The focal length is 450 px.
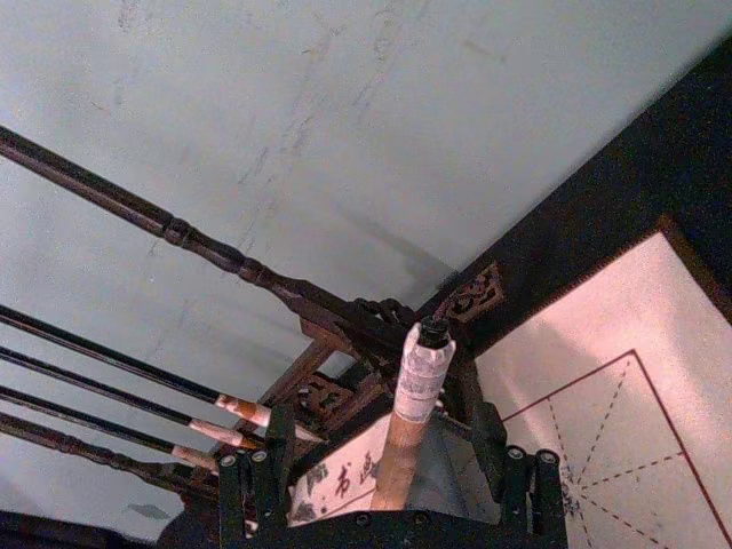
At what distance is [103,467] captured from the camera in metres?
0.67

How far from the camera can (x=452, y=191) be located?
332 millimetres

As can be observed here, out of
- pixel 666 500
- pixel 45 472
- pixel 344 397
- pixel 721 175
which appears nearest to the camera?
pixel 666 500

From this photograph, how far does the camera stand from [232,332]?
45.1 cm

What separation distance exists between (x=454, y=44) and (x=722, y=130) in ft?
0.49

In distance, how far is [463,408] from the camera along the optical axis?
0.860 feet

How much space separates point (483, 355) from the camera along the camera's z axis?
29.8cm

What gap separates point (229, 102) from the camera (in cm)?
29.2

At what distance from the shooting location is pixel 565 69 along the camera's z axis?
27.2cm

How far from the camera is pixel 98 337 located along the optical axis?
1.523ft

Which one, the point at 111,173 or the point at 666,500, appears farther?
the point at 111,173

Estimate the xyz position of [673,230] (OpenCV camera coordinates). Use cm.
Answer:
(15.2, -2.2, 21.9)

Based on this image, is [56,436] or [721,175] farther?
[56,436]

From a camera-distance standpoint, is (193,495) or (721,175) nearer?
(721,175)

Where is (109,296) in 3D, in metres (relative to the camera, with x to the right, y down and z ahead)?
(-0.239, 0.021, 0.422)

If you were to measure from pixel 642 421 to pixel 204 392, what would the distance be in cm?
24.1

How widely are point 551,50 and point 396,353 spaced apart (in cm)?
20.1

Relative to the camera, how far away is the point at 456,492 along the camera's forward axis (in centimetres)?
18.5

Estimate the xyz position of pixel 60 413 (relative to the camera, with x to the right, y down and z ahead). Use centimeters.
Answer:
(-20.7, 9.4, 30.4)

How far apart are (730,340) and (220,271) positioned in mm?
349

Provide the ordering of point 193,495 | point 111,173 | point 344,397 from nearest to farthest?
point 344,397 < point 111,173 < point 193,495

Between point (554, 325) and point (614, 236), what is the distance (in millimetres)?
61

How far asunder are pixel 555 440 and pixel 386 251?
196 millimetres
